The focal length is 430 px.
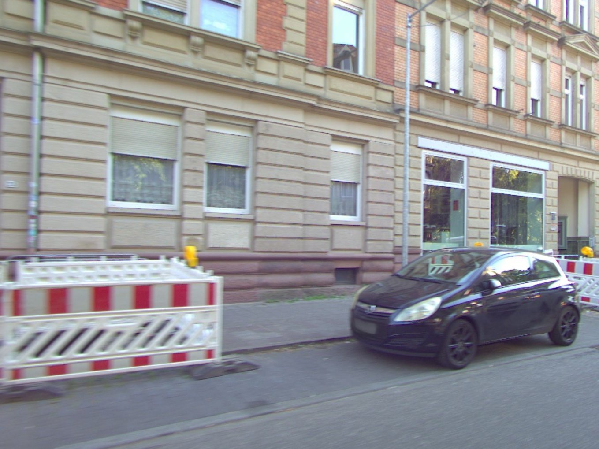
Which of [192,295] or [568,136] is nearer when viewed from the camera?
[192,295]

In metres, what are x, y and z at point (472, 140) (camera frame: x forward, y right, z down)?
(13.38, 5.34, -2.48)

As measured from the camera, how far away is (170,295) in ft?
15.9

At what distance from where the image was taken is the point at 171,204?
9.00 metres

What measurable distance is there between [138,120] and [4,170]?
8.11 ft

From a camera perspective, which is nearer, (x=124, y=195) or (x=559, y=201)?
(x=124, y=195)

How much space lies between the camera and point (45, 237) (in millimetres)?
7645

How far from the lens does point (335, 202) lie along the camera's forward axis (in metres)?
11.3

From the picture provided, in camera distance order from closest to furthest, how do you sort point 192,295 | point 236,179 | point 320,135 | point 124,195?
point 192,295, point 124,195, point 236,179, point 320,135

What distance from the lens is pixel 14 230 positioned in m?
7.56

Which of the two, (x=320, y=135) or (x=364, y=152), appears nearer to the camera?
(x=320, y=135)

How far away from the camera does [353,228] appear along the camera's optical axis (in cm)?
1117

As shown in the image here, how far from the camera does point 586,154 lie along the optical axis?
16.4 metres

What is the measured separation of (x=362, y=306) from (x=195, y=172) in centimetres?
483

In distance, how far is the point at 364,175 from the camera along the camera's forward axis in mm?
11389

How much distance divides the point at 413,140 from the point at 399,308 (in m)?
7.80

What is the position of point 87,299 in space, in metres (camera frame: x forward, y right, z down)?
(4.55, -2.21, 0.76)

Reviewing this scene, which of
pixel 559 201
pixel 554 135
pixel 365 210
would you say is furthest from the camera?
pixel 559 201

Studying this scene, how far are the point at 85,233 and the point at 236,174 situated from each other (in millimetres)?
3362

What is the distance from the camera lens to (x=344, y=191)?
11.5 m

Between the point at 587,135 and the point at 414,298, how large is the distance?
15374 millimetres

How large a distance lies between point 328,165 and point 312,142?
31.6 inches

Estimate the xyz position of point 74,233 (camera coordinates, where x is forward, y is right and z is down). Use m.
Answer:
(7.89, -4.05, 0.16)
